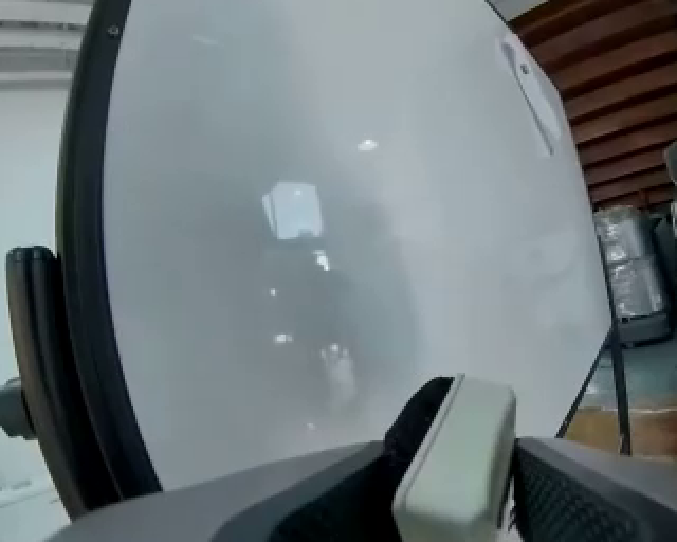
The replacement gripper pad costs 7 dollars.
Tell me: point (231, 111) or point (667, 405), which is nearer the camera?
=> point (231, 111)
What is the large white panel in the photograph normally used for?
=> It is normally used for writing or drawing with erasable markers.
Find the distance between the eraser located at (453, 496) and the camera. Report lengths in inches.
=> about 2.8 in
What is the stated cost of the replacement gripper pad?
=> The stated cost of the replacement gripper pad is 7 dollars.
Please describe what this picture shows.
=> A gripper holds a pale, block-shaped object with a dark side in front of a large, glossy white board, with a slatted brown surface and wrapped items visible in the background at the right.
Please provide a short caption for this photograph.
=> Gripper holding a block before a whiteboard
